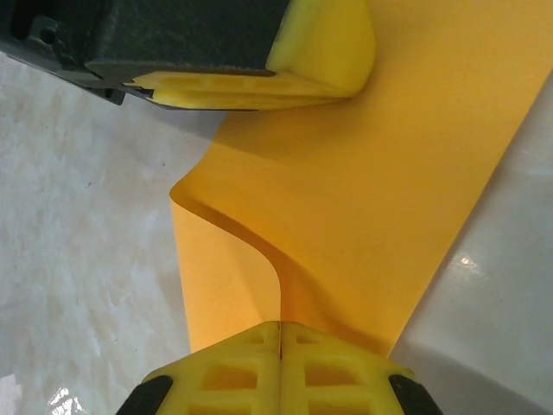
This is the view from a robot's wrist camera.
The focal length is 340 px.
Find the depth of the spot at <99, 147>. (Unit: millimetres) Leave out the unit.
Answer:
200
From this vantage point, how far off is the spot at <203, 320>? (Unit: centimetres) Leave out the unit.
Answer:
12.9
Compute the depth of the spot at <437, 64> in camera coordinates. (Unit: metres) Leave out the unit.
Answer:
0.092
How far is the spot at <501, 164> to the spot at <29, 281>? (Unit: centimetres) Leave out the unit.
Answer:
27.3
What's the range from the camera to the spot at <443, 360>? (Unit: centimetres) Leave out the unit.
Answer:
8.1
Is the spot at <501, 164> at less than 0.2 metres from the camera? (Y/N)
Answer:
Y
